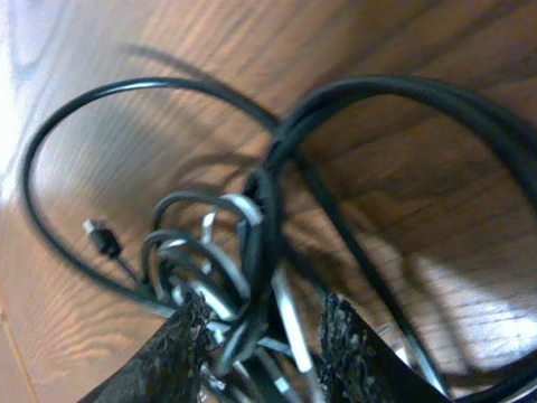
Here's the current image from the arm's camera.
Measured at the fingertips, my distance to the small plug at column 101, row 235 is 14cm.
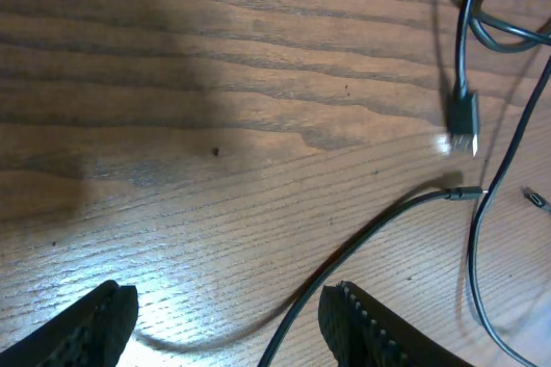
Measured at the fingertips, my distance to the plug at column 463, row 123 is 20cm.
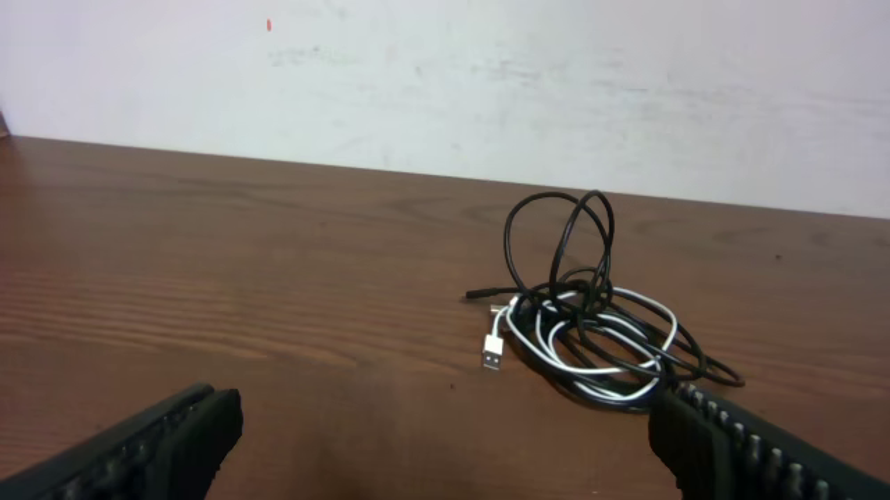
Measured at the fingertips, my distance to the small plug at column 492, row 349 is 24cm.
